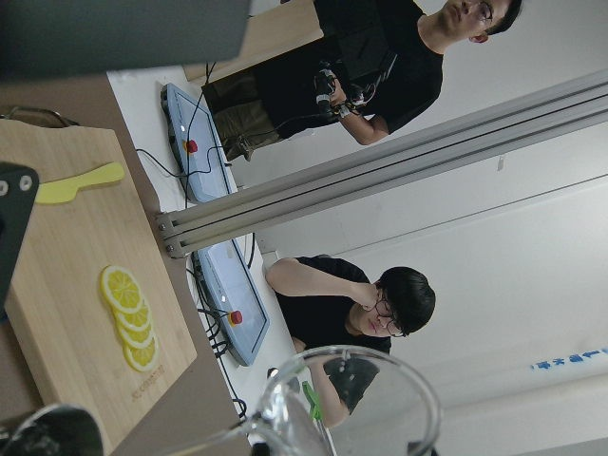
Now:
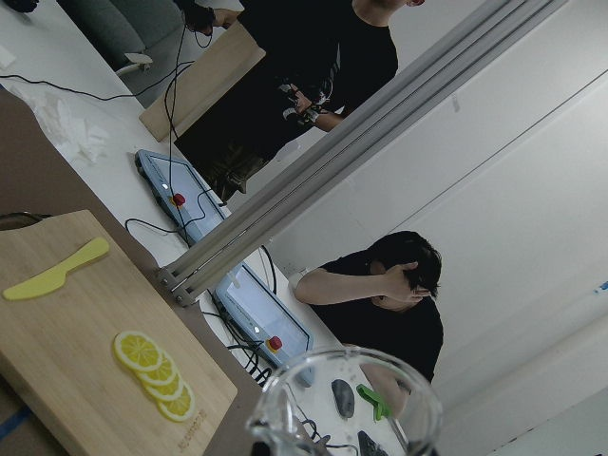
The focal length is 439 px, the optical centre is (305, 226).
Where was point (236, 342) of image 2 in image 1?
[201, 305]
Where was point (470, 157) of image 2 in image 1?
[467, 203]
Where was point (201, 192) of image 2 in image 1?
[213, 146]
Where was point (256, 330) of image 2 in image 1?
[223, 299]
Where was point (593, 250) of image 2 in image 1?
[542, 328]
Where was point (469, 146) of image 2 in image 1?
[470, 193]
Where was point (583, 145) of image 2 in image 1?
[571, 231]
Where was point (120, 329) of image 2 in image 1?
[111, 261]
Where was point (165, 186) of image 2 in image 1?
[183, 129]
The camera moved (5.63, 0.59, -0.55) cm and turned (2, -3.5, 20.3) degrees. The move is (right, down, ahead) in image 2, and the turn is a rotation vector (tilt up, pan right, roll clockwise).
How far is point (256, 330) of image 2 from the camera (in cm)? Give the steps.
Same point in image 1: (223, 299)
Lens distortion: small
Corrected for the turn = (223, 299) rotated by (-2, 3.5, -20.3) degrees = (282, 333)
Shift in x = 282 - 256 = 26 px
Pixels from centre = 282 - 305 = -23 px
Depth = (focal length * move right - pixels from centre * move ahead) / shift = (439 * 5.63 - (-23) * (-0.55)) / 26 = (2471.57 - 12.65) / 26 = 2458.92 / 26 = 94.6 cm
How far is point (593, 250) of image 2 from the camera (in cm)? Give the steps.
Same point in image 1: (542, 328)
Lens distortion: small
Corrected for the turn = (542, 328) rotated by (-2, 3.5, -20.3) degrees = (604, 251)
Shift in x = 604 - 593 = 11 px
Pixels from centre = 604 - 305 = 299 px
Depth = (focal length * move right - pixels from centre * move ahead) / shift = (439 * 5.63 - 299 * (-0.55)) / 11 = (2471.57 - (-164.45)) / 11 = 2636.02 / 11 = 239.6 cm
